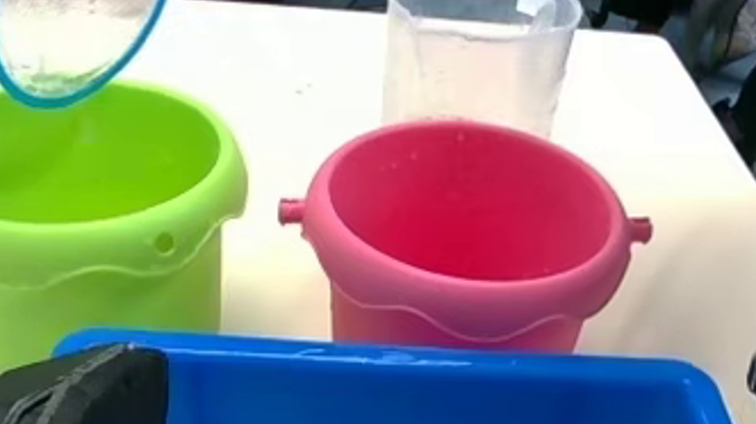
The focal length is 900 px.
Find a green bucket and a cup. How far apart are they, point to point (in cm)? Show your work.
Green bucket: pixel (85, 176), depth ≈ 34.1 cm
Cup: pixel (479, 35), depth ≈ 38.4 cm
Difference in the image plane ≈ 16.7 cm
Depth difference = 38.4 - 34.1 = 4.3 cm
Total distance = √(difference in the image plane² + depth difference²) = √(16.7² + 4.3²) = 17.2 cm
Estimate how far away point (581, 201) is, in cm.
32.4
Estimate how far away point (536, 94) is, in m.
0.42
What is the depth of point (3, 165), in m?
0.32
